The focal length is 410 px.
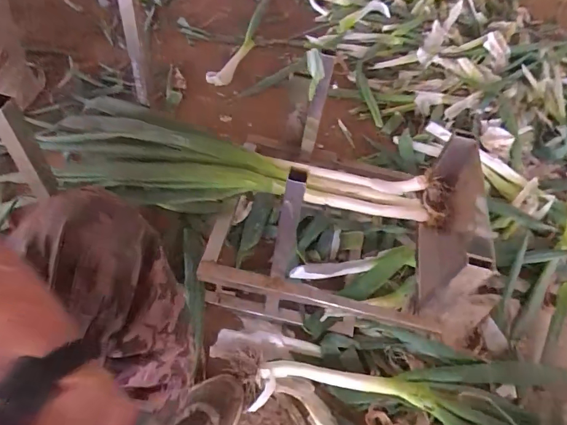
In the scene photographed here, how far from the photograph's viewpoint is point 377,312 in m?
0.69

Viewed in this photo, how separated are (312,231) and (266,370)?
0.33 m

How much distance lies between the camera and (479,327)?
905 millimetres

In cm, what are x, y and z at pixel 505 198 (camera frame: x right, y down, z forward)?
(60.0, -3.9, 109.7)

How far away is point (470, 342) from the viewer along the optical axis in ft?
2.88

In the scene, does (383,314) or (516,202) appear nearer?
(383,314)

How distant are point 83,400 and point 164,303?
6.65 inches

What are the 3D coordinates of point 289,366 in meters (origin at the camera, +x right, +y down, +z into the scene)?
(0.011, 0.299, 0.784)

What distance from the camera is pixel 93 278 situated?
408mm

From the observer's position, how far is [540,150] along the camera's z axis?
4.082 feet

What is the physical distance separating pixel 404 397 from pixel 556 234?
64.7 centimetres

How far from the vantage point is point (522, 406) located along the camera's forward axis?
31.12 inches

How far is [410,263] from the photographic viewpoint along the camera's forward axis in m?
0.94

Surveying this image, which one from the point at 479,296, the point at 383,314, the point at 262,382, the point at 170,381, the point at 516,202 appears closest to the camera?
the point at 170,381

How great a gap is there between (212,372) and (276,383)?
141 millimetres

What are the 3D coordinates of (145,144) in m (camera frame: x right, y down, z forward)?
(-0.274, -0.136, 0.804)

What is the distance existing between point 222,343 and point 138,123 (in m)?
0.47

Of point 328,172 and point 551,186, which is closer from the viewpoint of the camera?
point 328,172

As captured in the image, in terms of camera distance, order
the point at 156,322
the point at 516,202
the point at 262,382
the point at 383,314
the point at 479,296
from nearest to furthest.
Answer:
the point at 156,322 < the point at 383,314 < the point at 262,382 < the point at 479,296 < the point at 516,202

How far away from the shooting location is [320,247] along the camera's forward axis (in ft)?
3.12

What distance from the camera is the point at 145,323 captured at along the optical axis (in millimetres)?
419

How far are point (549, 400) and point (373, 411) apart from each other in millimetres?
376

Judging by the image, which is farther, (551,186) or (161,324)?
(551,186)
